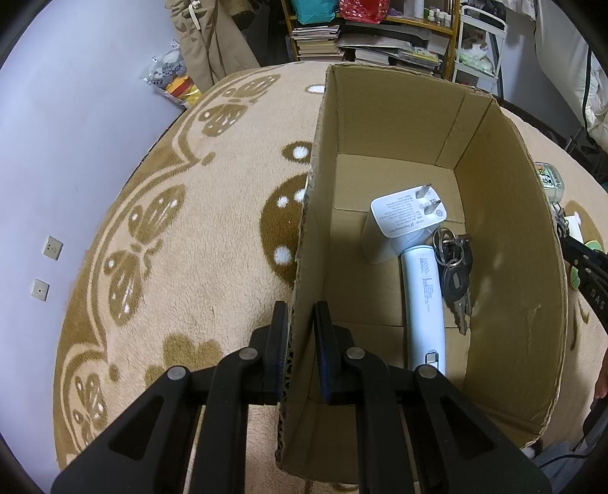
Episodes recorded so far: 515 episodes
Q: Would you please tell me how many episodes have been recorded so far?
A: So far, 515 episodes have been recorded.
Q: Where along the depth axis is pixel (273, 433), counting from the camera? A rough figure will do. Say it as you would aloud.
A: One hundred forty-nine millimetres.
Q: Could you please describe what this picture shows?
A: A robot gripper is positioned at an open cardboard box holding a few small items, on a surface covered with a beige and brown patterned blanket.
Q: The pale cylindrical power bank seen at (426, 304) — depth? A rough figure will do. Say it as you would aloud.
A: One hundred forty-six millimetres.
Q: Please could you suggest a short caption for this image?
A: Gripper over a cardboard box
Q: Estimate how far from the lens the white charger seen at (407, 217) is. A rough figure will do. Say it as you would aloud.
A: One hundred thirty-six millimetres.
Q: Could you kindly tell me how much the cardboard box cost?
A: The photo can't show its price.
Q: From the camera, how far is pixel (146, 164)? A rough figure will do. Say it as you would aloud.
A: Three hundred twenty-four millimetres.
